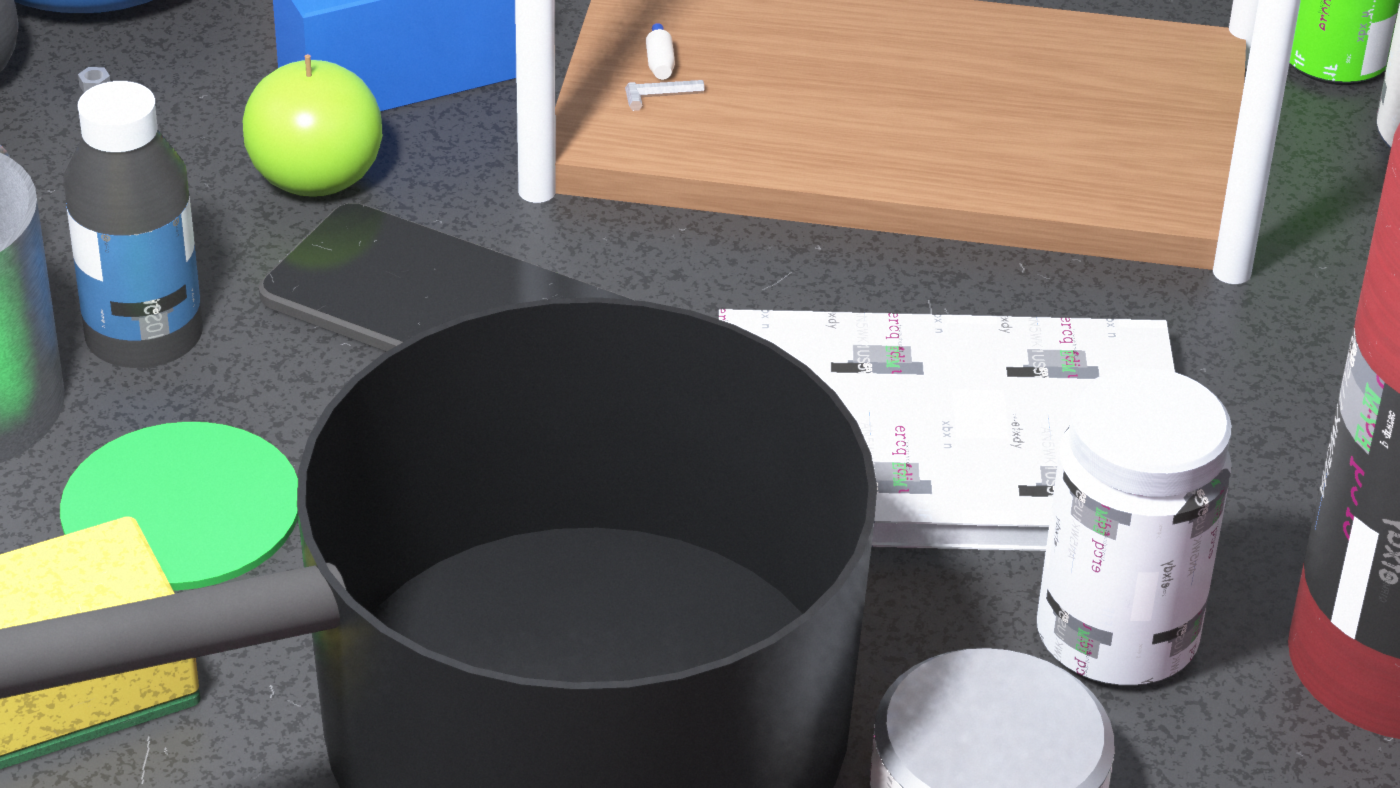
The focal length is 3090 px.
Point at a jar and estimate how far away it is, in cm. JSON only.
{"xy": [1134, 526], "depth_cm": 109.7}
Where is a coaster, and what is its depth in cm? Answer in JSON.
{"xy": [190, 498], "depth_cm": 121.6}
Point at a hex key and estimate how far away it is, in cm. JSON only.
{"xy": [660, 90], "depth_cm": 140.6}
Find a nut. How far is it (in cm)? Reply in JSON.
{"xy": [92, 77], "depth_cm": 143.3}
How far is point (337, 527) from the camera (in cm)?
111.7
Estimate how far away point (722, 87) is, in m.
1.42
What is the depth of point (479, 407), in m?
1.16
